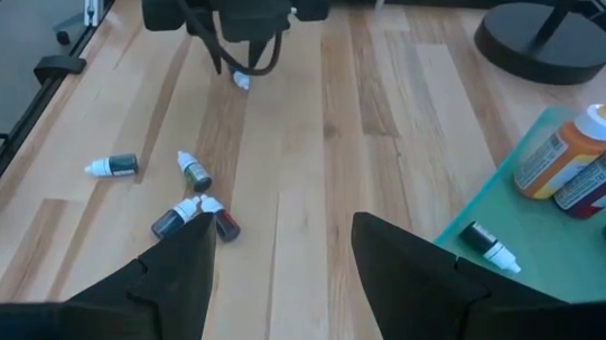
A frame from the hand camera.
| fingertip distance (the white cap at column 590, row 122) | 308mm |
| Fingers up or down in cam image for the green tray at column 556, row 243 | down |
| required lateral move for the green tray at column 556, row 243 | right |
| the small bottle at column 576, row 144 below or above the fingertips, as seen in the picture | above |
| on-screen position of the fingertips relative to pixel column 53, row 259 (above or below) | above |
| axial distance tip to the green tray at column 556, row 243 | 175mm |
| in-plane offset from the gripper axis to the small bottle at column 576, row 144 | 251mm to the right; 32mm down |
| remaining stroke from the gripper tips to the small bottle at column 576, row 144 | 181mm |
